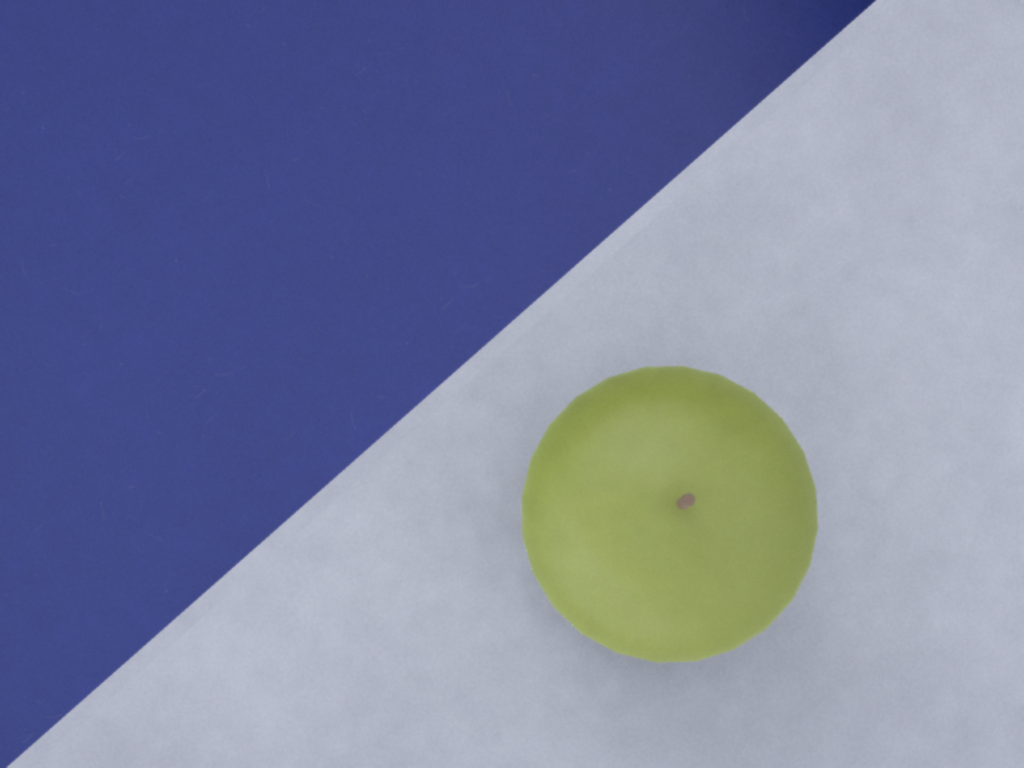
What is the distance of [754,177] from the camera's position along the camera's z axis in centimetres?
37.2

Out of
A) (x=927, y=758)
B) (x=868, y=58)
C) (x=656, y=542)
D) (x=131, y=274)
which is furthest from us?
(x=131, y=274)

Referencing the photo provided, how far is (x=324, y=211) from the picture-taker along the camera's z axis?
3.291ft

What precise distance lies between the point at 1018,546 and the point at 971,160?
9.4cm

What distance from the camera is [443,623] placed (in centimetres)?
35.6

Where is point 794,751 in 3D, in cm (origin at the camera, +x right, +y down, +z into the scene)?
(6.5, 8.5, 35.2)

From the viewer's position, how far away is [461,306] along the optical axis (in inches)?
39.11

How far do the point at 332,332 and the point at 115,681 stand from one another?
0.645 meters

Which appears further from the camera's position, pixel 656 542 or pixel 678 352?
pixel 678 352

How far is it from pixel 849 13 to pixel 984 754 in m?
0.759

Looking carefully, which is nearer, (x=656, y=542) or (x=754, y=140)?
(x=656, y=542)

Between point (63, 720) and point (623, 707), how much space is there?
0.130m

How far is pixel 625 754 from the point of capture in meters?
0.352

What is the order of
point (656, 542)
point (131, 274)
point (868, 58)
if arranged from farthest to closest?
point (131, 274)
point (868, 58)
point (656, 542)

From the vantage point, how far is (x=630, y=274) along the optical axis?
14.52 inches

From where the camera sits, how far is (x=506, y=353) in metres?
0.366

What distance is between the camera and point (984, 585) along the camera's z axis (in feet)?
1.174

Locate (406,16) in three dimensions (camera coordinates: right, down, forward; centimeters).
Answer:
(-7.1, -24.6, 102.3)

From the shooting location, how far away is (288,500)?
3.197 ft

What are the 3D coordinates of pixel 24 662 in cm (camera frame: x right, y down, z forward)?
(-30.6, 17.5, 95.9)

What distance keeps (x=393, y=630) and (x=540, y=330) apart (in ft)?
0.259

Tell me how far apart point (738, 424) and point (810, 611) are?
0.228 feet
